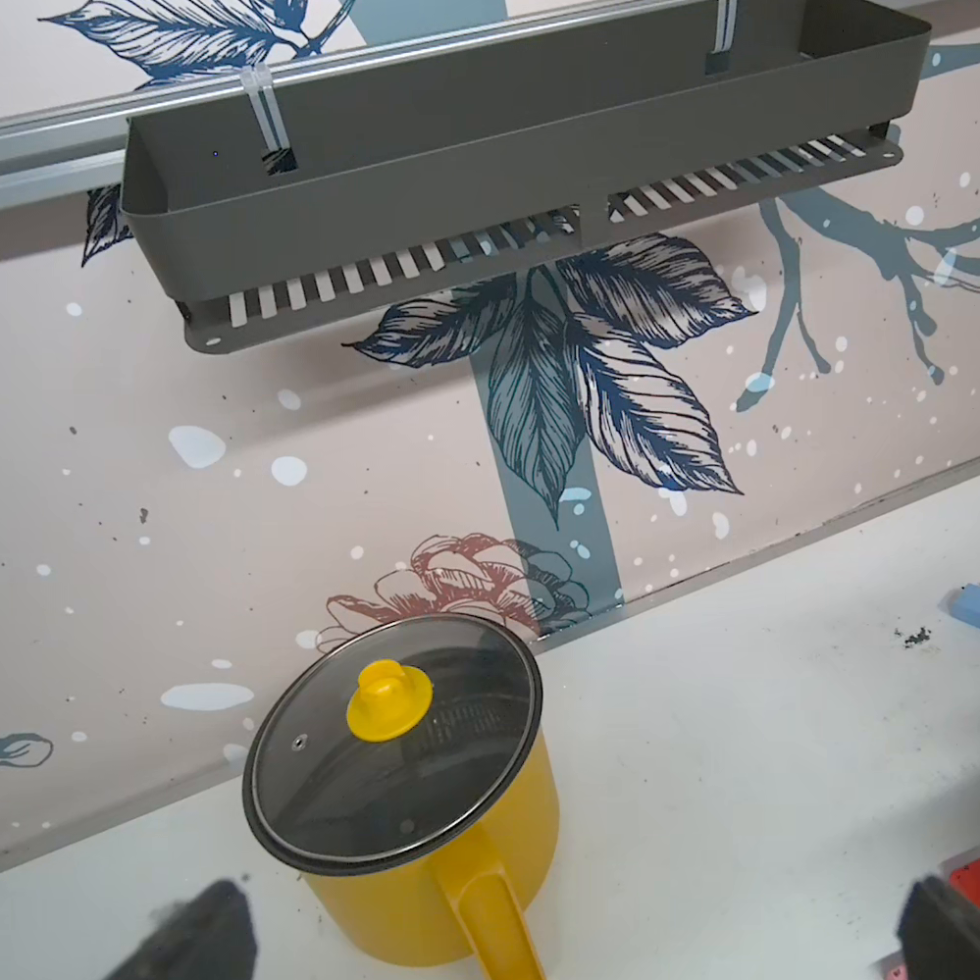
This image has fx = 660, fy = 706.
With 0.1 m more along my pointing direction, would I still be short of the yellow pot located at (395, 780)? yes
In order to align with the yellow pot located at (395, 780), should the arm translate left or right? left
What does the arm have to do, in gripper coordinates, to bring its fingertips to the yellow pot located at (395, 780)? left: 0.091 m; down: 0.176 m; forward: 0.191 m
